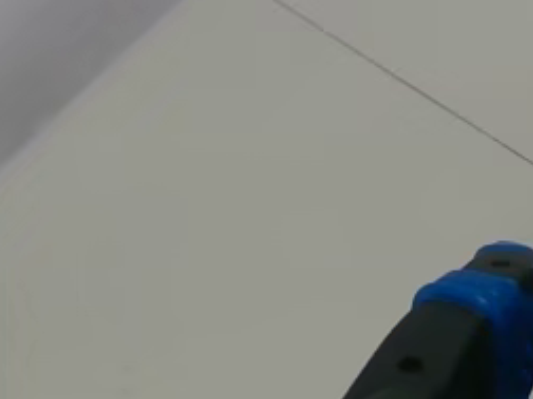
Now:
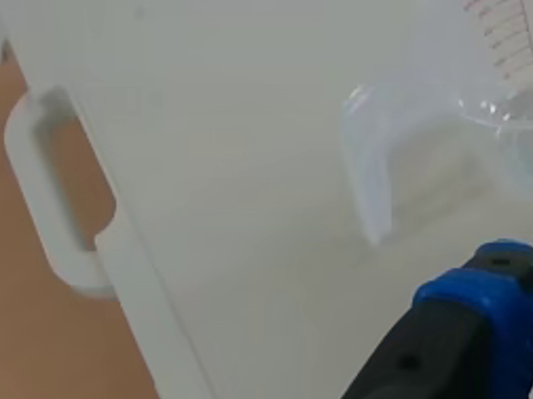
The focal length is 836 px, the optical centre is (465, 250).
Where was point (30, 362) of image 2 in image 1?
out of view
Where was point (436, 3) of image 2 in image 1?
hidden
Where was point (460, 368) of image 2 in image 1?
on the gripper
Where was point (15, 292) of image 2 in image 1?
out of view
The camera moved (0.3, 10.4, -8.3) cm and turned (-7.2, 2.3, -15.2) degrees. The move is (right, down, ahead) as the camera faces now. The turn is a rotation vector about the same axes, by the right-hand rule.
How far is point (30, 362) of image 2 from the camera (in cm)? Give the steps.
Match in image 1: out of view, so can't triangulate
Estimated depth ≈ 62.9 cm
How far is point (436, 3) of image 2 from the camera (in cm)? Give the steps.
Match in image 1: hidden, so can't triangulate
Estimated depth ≈ 32.8 cm
